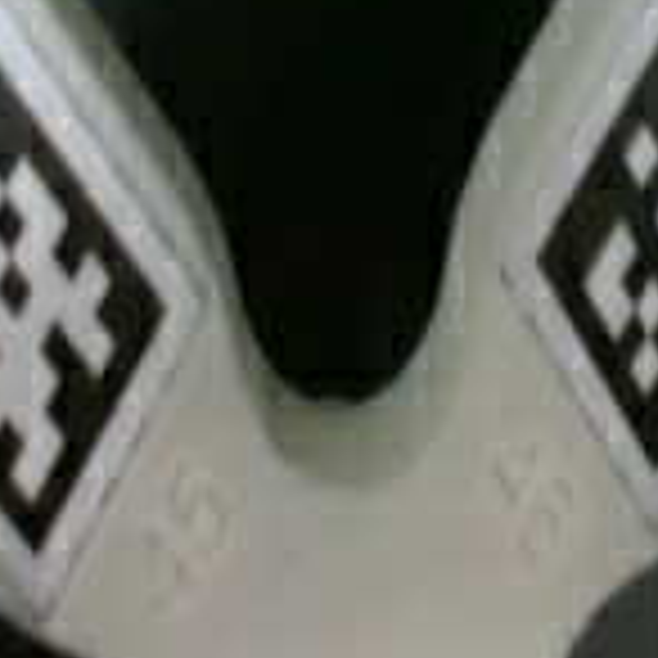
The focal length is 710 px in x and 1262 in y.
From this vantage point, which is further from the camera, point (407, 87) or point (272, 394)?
point (407, 87)

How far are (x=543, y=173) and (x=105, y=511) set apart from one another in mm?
46

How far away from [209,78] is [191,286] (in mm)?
40

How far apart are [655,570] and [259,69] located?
81 millimetres

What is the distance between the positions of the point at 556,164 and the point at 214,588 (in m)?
0.041

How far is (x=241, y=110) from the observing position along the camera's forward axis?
4.04 inches

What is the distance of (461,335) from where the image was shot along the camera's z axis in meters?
0.072

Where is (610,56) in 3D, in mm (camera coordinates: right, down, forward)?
(26, -14, 66)

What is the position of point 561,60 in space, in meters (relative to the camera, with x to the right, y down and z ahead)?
(0.023, -0.015, 0.070)

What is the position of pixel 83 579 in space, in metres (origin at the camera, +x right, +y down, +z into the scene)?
(-0.024, 0.014, 0.070)

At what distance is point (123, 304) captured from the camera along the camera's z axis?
66 millimetres

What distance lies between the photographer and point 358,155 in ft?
0.345

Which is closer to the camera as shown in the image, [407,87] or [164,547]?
[164,547]

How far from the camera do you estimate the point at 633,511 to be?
74 millimetres

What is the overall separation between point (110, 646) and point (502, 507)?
40mm

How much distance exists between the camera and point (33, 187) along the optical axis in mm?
63

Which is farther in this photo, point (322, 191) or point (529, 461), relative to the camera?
point (322, 191)

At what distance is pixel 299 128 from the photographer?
0.340 feet

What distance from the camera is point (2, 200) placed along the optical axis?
63mm

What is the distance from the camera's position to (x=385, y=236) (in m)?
0.108
